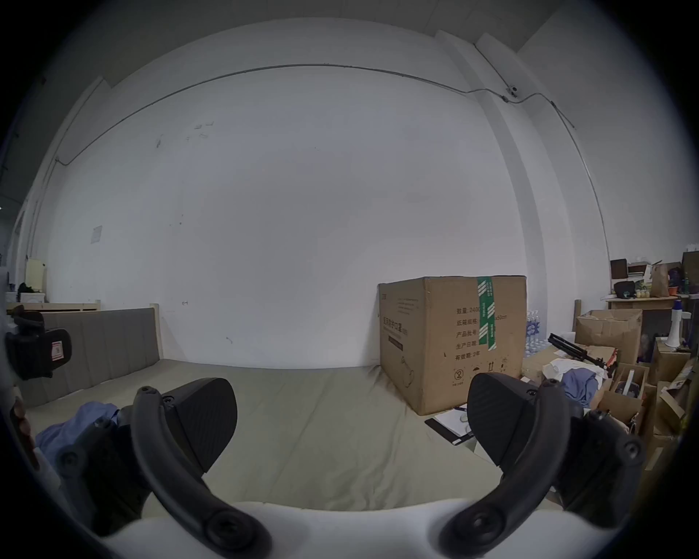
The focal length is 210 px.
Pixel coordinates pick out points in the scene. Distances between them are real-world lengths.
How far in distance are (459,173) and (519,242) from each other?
2.834 feet

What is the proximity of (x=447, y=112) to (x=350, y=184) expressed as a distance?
57.26 inches

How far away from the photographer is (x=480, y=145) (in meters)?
1.508

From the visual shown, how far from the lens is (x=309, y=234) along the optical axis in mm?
1224

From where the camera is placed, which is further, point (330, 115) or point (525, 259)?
point (525, 259)

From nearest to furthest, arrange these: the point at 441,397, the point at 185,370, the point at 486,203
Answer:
the point at 441,397 → the point at 185,370 → the point at 486,203

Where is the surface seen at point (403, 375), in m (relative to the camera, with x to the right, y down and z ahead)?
(0.230, 0.405, 0.804)

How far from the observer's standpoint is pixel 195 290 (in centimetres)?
109.7

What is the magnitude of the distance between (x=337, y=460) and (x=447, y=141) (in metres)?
2.178

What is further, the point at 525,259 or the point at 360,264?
the point at 525,259

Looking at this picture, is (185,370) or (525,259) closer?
(185,370)

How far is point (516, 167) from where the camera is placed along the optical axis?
4.829 ft

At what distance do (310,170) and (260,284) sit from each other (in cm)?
81.5

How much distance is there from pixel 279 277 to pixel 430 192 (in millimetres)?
1195

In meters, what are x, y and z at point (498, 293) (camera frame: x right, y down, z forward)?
(0.584, 0.053, 0.672)

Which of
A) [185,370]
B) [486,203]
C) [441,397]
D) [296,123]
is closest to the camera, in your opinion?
[441,397]

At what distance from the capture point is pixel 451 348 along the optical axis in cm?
63.3

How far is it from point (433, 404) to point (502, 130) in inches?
105.42

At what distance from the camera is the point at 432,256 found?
132.3 cm

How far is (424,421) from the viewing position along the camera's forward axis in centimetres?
56.2

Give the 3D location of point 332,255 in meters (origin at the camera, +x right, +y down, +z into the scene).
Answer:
(-0.100, -0.145, 1.233)

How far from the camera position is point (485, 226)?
1418mm

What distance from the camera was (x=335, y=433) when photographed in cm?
53.2
